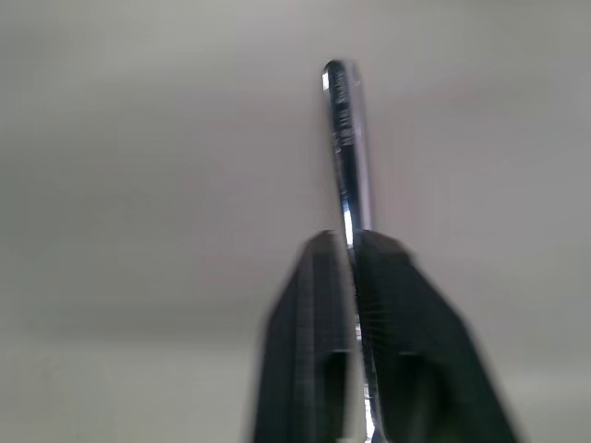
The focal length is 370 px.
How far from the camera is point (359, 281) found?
8.3 cm

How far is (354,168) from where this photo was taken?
105 millimetres

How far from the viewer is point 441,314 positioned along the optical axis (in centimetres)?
6.7

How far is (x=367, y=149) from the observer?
0.355ft

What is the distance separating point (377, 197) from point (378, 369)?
0.052 meters

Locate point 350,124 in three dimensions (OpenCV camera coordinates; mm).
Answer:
(18, -29, 108)

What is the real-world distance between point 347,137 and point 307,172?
0.051 feet

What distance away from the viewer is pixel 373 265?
0.077 metres

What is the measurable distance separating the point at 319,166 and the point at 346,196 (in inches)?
0.52

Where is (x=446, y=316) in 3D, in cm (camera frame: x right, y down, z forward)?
(2.9, 1.7, 6.7)

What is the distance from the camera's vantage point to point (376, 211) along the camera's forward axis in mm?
104

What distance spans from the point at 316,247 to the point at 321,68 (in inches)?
2.55

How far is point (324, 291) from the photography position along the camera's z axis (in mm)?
72

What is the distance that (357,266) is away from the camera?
8.6 cm

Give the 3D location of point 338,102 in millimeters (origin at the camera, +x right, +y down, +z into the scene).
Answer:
(15, -36, 111)

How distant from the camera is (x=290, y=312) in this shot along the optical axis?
69 mm
